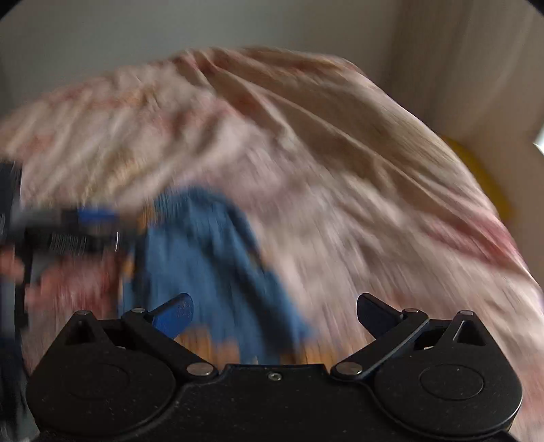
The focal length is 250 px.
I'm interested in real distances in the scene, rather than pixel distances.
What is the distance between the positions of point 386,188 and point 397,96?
1.81m

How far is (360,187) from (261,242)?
0.538 feet

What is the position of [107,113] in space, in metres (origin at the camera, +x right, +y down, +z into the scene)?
(-0.387, -0.287, 0.450)

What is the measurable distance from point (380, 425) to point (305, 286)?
0.749 feet

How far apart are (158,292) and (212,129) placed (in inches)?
11.94

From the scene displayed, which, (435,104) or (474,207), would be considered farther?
(435,104)

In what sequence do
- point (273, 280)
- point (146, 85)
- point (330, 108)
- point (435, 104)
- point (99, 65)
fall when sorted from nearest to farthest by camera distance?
point (273, 280)
point (330, 108)
point (146, 85)
point (99, 65)
point (435, 104)

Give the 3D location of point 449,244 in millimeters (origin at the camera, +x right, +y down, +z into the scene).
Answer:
(233, 11, 279)

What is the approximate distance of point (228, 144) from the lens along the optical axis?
0.39 metres

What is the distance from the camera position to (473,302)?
234mm

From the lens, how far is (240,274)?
0.26 meters

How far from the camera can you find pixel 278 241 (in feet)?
0.99

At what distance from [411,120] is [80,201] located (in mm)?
579

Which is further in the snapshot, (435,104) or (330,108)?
(435,104)

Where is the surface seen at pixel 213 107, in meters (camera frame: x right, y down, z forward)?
(-0.121, -0.260, 0.459)

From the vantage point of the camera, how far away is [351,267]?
11.09 inches

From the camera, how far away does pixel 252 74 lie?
0.54 meters

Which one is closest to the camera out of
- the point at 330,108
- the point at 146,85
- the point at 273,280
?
the point at 273,280

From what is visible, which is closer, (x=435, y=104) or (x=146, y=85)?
(x=146, y=85)

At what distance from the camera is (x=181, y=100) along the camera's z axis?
1.574 ft

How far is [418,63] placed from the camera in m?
1.30

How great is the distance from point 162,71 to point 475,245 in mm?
861

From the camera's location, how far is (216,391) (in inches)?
1.93
